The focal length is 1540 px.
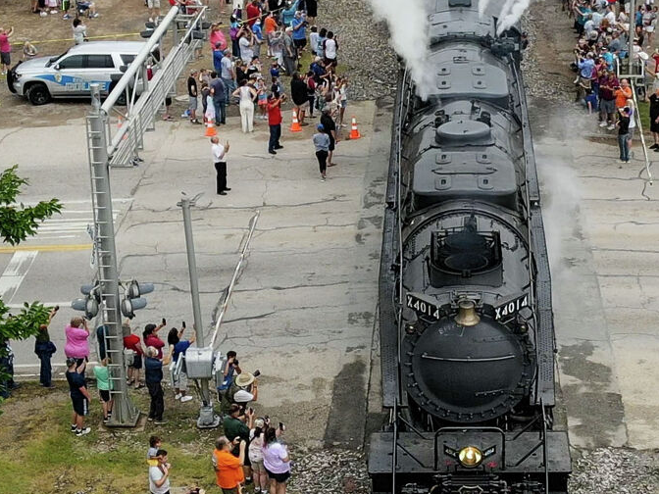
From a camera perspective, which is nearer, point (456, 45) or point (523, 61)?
point (456, 45)

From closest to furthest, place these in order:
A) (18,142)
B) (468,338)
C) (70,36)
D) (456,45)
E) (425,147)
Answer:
(468,338), (425,147), (456,45), (18,142), (70,36)

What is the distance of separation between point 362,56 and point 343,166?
706 cm

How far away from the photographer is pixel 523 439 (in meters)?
17.3

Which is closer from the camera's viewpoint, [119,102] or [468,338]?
[468,338]

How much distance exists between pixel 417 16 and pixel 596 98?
7.43 metres

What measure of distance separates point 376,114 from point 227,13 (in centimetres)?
835

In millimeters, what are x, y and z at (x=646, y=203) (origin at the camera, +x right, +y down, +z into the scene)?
(6052, -831, 29091)

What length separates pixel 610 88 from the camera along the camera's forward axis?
33.4 meters

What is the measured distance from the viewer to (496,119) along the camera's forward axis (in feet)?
72.3

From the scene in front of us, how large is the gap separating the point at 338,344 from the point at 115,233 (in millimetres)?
4221

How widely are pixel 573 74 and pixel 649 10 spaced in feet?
16.4

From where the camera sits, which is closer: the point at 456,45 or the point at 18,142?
the point at 456,45

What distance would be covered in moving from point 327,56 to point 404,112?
11.0m

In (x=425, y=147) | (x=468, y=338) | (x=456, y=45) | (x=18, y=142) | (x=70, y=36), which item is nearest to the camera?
(x=468, y=338)

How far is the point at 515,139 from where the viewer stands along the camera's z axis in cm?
2233

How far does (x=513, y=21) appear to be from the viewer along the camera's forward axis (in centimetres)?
2817

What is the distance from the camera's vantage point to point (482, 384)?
17285mm

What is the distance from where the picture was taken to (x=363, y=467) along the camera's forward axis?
21.0m

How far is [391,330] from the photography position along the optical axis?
19498mm

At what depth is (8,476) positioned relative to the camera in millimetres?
21211

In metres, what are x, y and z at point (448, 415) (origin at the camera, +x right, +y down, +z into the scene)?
(1.35, 1.89, 17.43)

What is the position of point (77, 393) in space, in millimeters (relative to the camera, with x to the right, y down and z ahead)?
(-3528, 2056, 22080)
